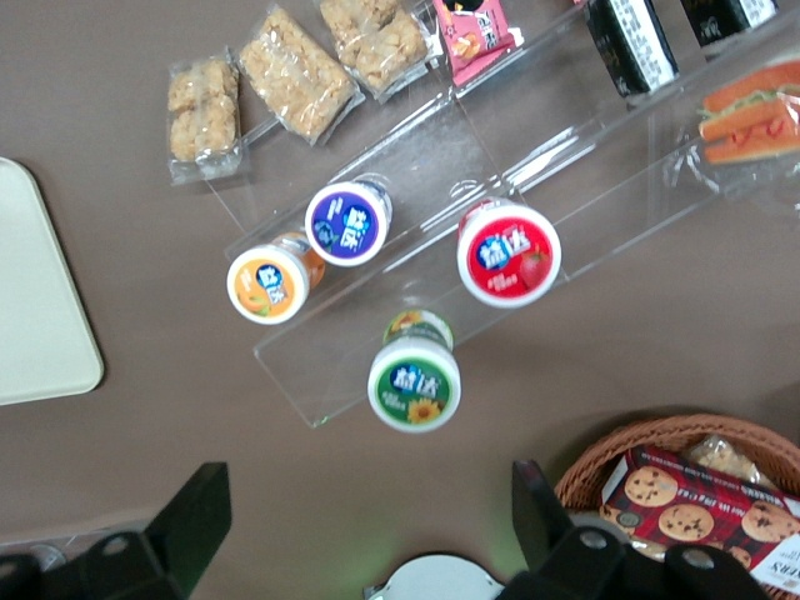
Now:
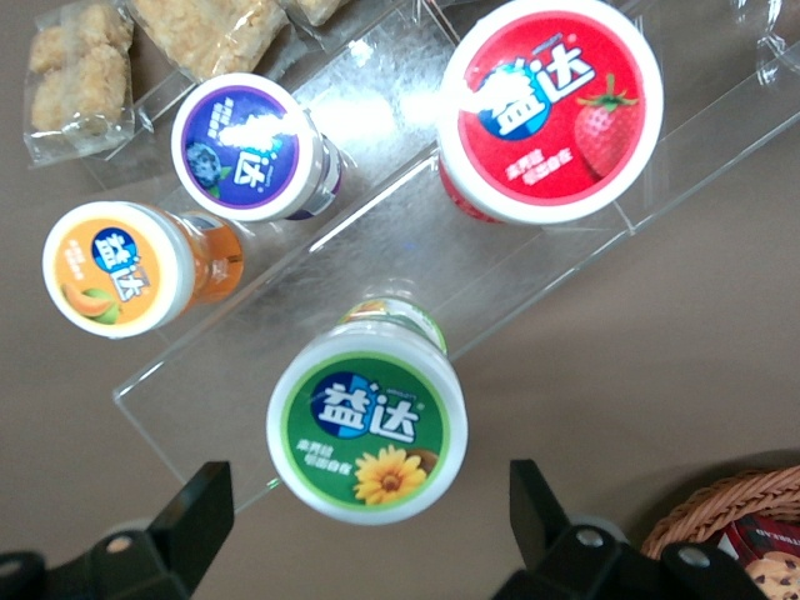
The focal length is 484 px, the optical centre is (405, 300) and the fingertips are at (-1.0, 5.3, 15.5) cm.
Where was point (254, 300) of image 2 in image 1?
[341, 303]
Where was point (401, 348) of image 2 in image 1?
[432, 356]
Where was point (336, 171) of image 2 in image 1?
[391, 217]
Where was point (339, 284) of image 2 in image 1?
[391, 296]
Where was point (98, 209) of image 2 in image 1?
[260, 253]
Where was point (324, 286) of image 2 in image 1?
[383, 298]
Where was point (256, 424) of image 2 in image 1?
[336, 372]
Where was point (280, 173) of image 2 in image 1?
[367, 241]
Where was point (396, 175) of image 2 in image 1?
[430, 236]
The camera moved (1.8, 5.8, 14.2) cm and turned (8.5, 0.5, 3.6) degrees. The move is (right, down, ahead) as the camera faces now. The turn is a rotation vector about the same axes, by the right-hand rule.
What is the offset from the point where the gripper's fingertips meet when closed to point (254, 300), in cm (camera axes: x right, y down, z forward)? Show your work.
Same point in image 1: (341, 303)
Lens distortion: small
Without the rotation = (341, 303) rotated by (-8.5, -0.5, -3.6) degrees = (338, 380)
Parallax in x = 338 − 254 = 84 px
Pixels from centre = 338 − 405 = -67 px
Depth = (focal length × move right − pixels from centre × move ahead) / parallax = (484 × 1.8 − (-67) × 14.2) / 84 = (871.2 − (-951.4)) / 84 = 1822.6 / 84 = 21.7 cm
Right of the camera = (x − centre x) × depth / focal length = (254 − 405) × 21.7 / 484 = -6.8 cm
Down from the camera = (y − centre y) × depth / focal length = (300 − 300) × 21.7 / 484 = 0.0 cm
From the fingertips = (right, down, depth) − fingertips = (-6.8, 0.0, 21.7) − (-1.0, 5.3, 15.5) = (-5.8, -5.3, 6.2) cm
Between the fingers? no
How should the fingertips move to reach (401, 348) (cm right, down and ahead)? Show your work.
Same point in image 1: (432, 356)
Lens distortion: small
Without the rotation = (432, 356) rotated by (-8.5, -0.5, -3.6) degrees = (434, 429)
Parallax in y = 429 − 348 = 81 px
Pixels from centre = 429 − 300 = 129 px
Depth = (focal length × move down − pixels from centre × move ahead) / parallax = (484 × 5.8 − 129 × 14.2) / 81 = (2807.2 − 1831.8) / 81 = 975.4 / 81 = 12.0 cm
Right of the camera = (x − centre x) × depth / focal length = (401 − 405) × 12.0 / 484 = -0.1 cm
Down from the camera = (y − centre y) × depth / focal length = (348 − 300) × 12.0 / 484 = 1.2 cm
From the fingertips = (right, down, depth) − fingertips = (-0.1, 1.2, 12.0) − (-1.0, 5.3, 15.5) = (0.9, -4.1, -3.5) cm
Between the fingers? no
